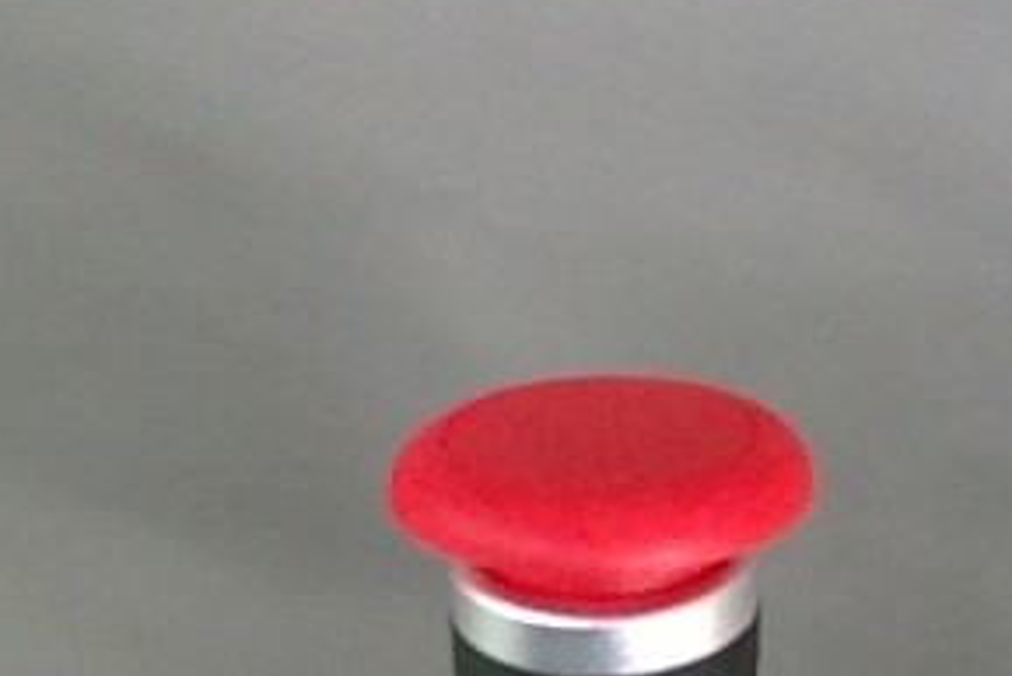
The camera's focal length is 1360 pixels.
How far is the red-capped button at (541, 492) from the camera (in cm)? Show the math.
Actual size ≈ 3.9 cm
Opposite edges: (390, 492), (810, 492)
Size in the image = 810 - 390 = 420 px
Depth = focal length * actual size / size in the image = 1360 * 3.9 / 420 = 12.6 cm
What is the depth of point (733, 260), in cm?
23.3
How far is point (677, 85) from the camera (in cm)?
22.3
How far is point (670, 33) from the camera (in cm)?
22.1
